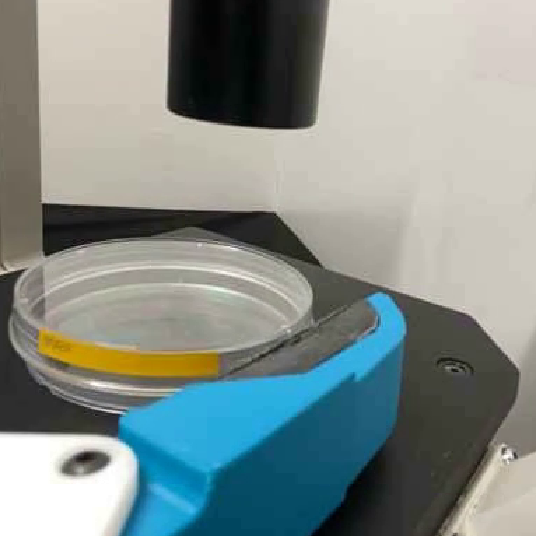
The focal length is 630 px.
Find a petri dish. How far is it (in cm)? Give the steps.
Position in the image: (153, 314)
Edges: (19, 356), (289, 263)
Size in the image = sqrt((289 - 19)**2 + (356 - 263)**2) = 286 px
Real size ~ 9.6 cm
Depth = focal length * real size / size in the image = 630 * 9.6 / 286 = 21.1 cm
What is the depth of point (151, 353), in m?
0.159
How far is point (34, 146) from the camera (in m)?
0.271
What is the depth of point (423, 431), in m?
0.168
